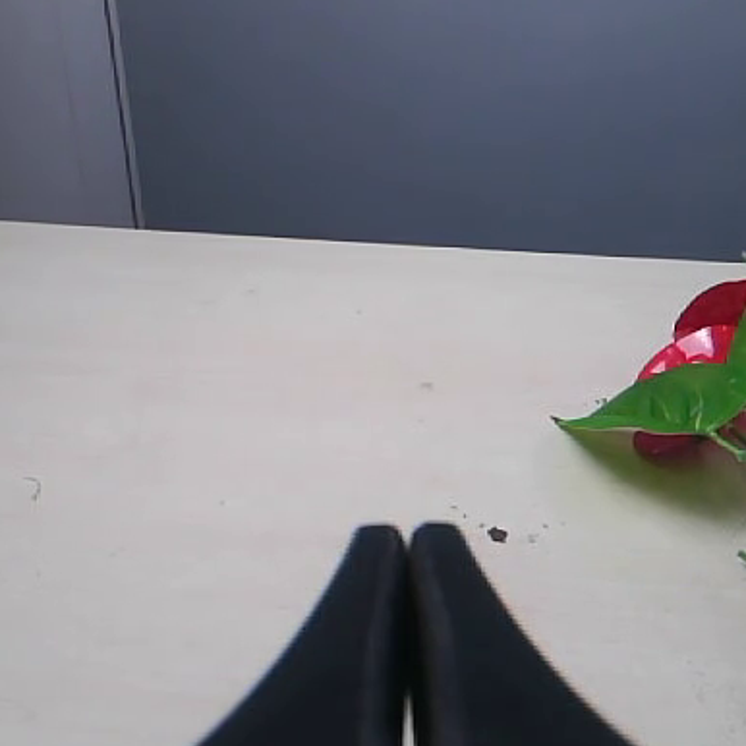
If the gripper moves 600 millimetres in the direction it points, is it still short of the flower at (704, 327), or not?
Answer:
No.
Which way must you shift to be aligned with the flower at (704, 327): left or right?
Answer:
Right.
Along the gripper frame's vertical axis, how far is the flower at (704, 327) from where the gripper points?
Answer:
88 millimetres down.
